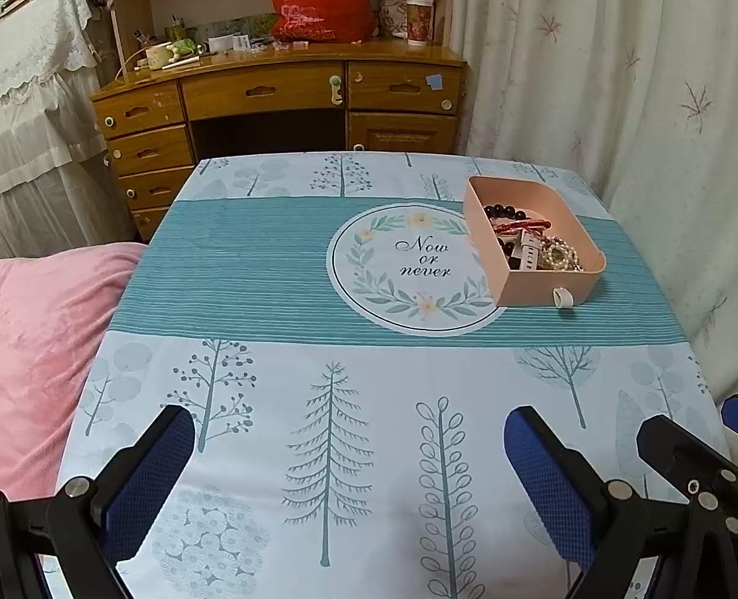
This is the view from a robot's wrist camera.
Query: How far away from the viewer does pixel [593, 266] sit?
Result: Approx. 35.8 centimetres.
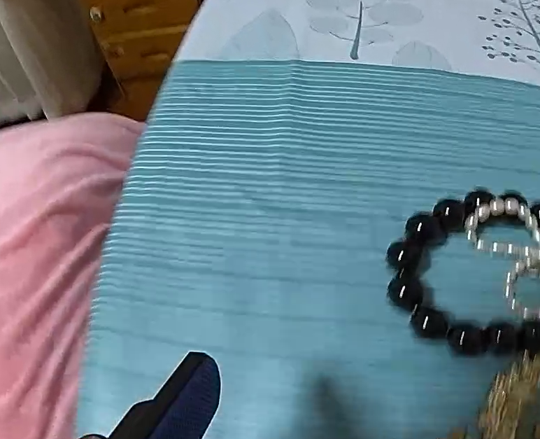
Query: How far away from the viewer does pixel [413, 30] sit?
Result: Approx. 25.1 centimetres.
